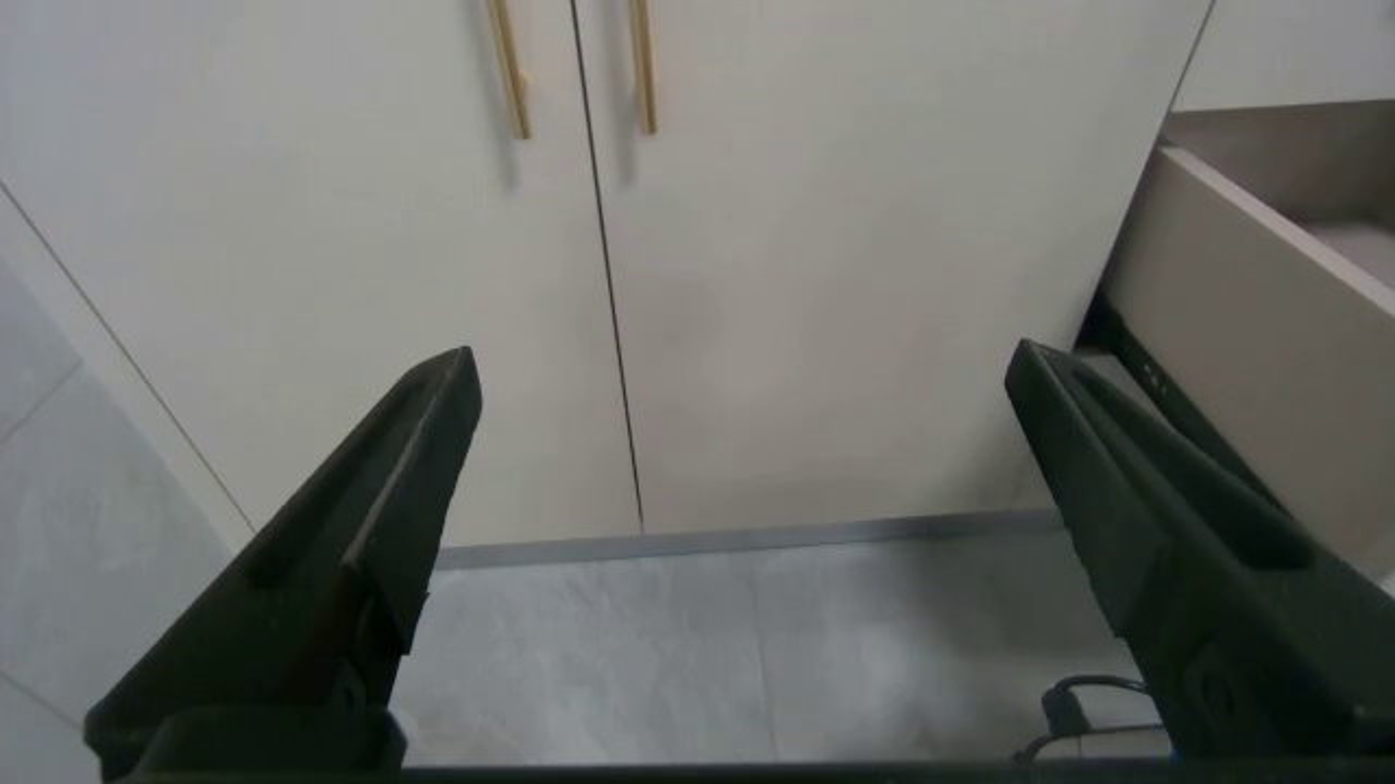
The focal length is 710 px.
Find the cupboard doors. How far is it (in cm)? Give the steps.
Location: (829, 260)
Opposite edges: (611, 265), (1097, 265)
Span in pixels = 1097 − 611 = 486 px
True span ≈ 38.9 cm
Distance from the camera = focal length × true span ÷ span in pixels = 710 × 38.9 ÷ 486 = 56.8 cm
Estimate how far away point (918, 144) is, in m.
0.49
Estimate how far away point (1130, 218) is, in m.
0.56
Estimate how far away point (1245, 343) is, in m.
0.46
